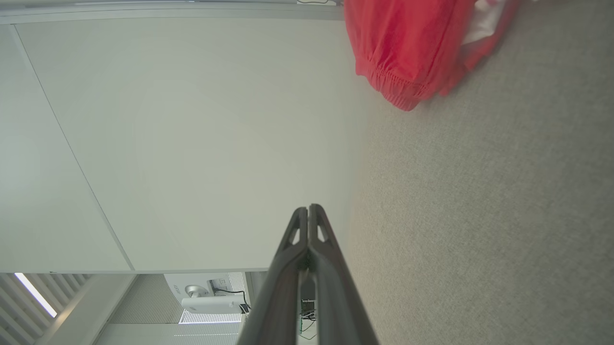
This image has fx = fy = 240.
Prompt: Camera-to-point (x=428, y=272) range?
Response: 8.8 inches

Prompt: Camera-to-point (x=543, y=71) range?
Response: 4.7 inches

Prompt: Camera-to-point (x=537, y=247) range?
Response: 5.0 inches

